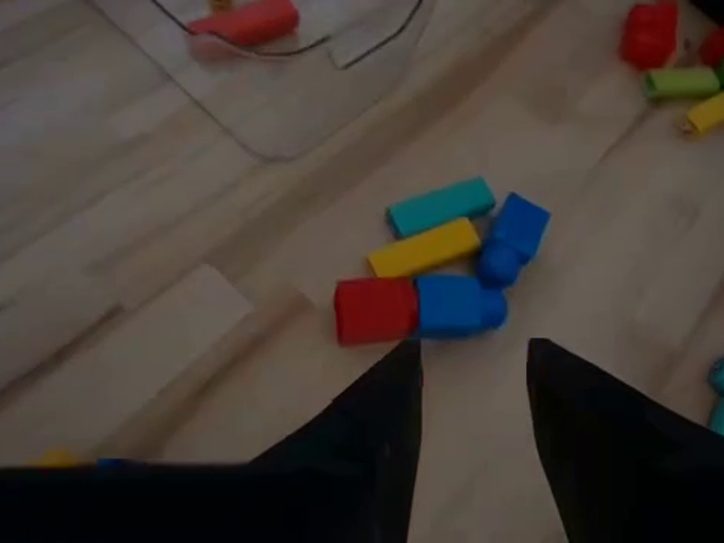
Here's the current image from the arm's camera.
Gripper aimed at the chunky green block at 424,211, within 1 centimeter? No
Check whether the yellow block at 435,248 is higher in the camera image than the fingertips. Yes
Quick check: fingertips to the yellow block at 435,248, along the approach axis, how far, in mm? 208
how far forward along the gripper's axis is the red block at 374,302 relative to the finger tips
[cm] 16.1
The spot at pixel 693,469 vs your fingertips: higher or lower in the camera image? Lower
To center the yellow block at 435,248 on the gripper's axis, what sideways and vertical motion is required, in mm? left: 10 and down: 36
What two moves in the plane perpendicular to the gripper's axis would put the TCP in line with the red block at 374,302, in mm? left: 44 and down: 54
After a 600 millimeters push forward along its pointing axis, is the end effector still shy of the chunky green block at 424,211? No
